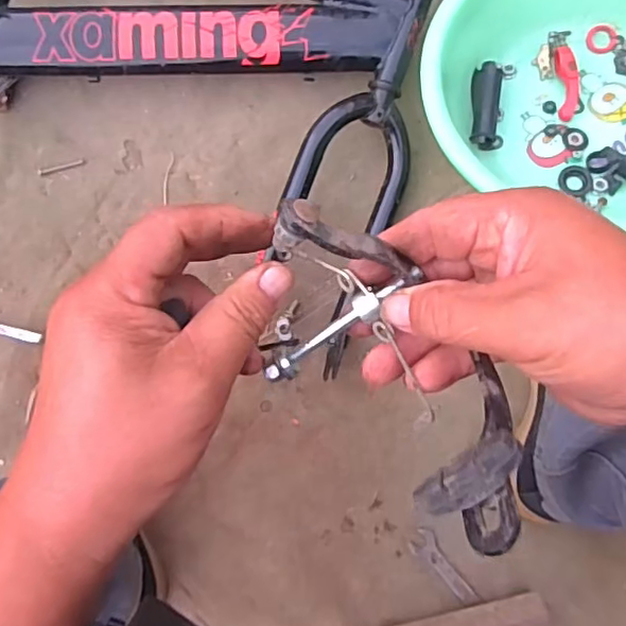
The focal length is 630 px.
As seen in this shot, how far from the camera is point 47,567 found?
0.233 m

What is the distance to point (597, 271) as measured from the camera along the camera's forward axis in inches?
8.53

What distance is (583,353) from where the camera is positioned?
0.215 metres

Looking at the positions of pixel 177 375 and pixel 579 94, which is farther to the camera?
pixel 579 94

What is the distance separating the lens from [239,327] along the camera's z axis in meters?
0.254

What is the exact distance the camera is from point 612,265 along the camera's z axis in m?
0.217

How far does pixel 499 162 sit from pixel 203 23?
1.227 feet

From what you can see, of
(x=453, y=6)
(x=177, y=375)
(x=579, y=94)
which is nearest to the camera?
(x=177, y=375)

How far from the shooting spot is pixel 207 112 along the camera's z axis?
0.725 metres

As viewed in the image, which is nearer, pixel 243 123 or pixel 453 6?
pixel 453 6

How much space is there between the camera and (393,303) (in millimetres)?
262

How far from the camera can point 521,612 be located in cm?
71.2

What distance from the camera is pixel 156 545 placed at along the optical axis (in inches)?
28.93

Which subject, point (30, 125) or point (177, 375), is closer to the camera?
point (177, 375)

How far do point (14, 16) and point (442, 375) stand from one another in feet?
2.170

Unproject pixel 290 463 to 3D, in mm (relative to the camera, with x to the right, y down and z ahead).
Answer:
(-24, 159, 742)

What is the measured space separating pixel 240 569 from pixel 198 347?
556 mm

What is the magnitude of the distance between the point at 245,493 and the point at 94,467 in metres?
0.529

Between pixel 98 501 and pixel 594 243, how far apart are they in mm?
195

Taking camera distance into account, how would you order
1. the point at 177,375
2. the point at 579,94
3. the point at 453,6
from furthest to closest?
1. the point at 579,94
2. the point at 453,6
3. the point at 177,375

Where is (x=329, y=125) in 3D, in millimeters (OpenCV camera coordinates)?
(19, -207, 658)

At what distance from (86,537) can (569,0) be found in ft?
2.470

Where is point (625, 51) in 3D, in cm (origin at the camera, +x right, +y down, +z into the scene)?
(37.3, -31.3, 69.9)
